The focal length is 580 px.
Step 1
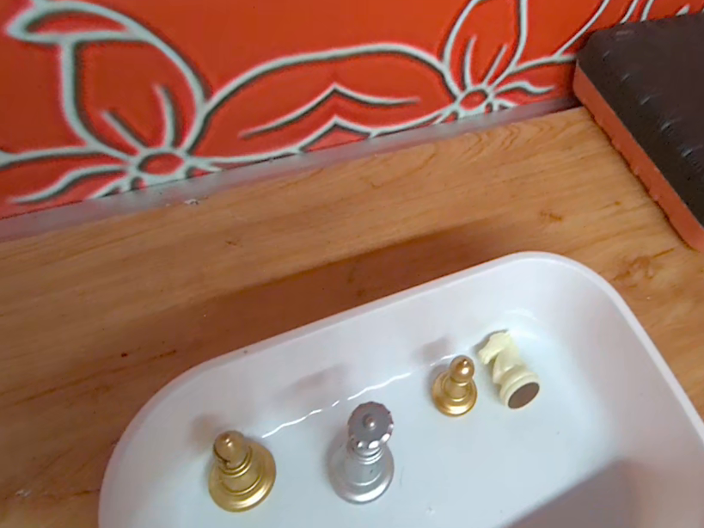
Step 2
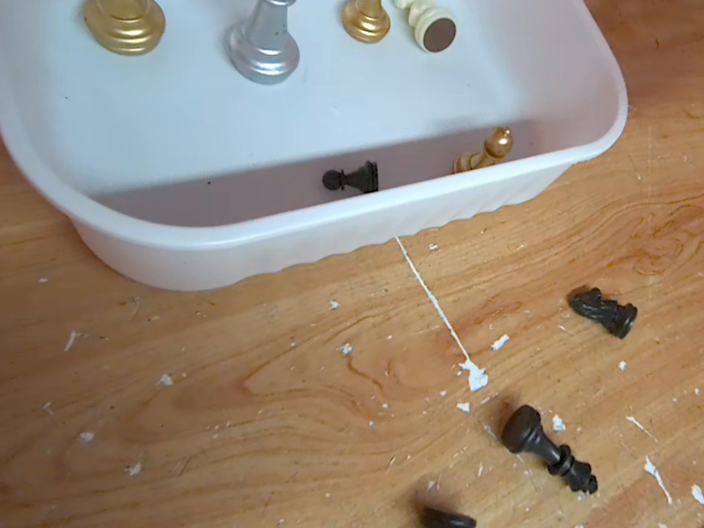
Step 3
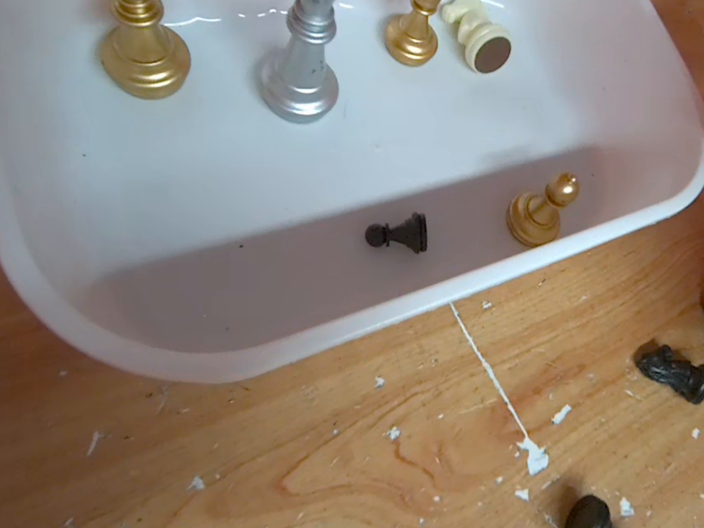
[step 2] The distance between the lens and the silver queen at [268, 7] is 252 mm.
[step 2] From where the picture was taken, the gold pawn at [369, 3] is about 294 mm away.
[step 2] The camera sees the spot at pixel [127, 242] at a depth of 177 mm.
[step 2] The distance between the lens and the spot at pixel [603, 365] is 267 mm.
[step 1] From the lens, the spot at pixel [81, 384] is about 333 mm away.
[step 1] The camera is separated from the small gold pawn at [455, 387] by 306 mm.
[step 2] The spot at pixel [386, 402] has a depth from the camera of 238 mm.
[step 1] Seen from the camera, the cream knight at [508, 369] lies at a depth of 314 mm.
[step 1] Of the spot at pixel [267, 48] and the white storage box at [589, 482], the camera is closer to the white storage box at [589, 482].
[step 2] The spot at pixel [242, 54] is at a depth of 275 mm.
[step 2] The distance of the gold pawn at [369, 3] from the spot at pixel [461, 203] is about 122 mm.
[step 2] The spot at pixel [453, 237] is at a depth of 277 mm.
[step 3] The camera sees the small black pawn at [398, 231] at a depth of 233 mm.
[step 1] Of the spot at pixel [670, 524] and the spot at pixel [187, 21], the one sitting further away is the spot at pixel [187, 21].
